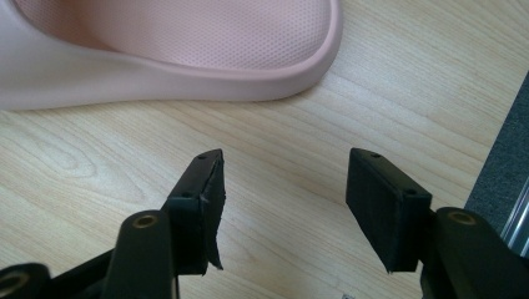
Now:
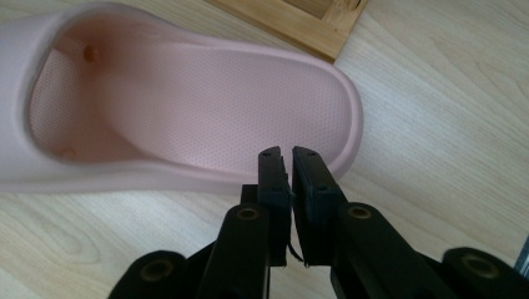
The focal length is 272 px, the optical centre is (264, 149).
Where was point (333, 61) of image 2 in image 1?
out of view
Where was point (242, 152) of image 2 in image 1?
[226, 48]
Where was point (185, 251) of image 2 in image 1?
[177, 159]
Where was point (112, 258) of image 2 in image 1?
[108, 170]
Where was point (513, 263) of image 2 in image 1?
[487, 153]
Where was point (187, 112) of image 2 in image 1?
[170, 15]
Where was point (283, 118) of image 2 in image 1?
[264, 13]
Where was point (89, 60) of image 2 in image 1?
out of view
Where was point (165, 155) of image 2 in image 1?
[151, 56]
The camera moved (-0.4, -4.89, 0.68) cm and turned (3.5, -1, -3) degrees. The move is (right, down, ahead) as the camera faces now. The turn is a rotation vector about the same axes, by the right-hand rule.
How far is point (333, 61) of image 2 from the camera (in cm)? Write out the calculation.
Match in image 1: out of view, so can't triangulate
Depth by eye ≈ 17.6 cm
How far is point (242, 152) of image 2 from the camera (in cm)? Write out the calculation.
Match in image 1: (226, 48)
Lens distortion: small
Corrected for the turn = (226, 48) rotated by (-3.5, 1, 3) degrees = (236, 65)
Shift in y = 65 - 152 = -87 px
Pixels from centre = 65 - 149 = -84 px
Depth = (focal length × move down - pixels from centre × move ahead) / shift = (272 × (-4.89) - (-84) × 0.68) / (-87) = (-1330.08 - (-57.12)) / (-87) = -1272.96 / (-87) = 14.6 cm
